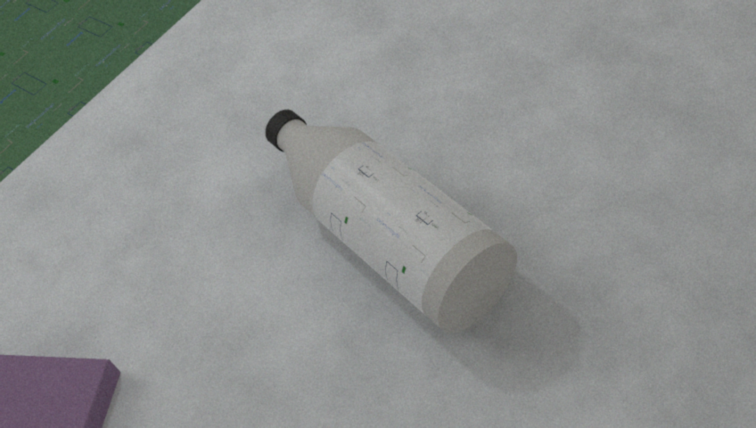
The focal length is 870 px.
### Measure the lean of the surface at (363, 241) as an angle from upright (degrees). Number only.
25

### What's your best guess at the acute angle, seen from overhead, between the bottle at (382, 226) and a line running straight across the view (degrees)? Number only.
49

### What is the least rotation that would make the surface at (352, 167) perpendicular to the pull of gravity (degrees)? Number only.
5

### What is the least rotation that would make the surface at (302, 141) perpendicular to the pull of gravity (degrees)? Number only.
31

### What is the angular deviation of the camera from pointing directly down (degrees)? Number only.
39

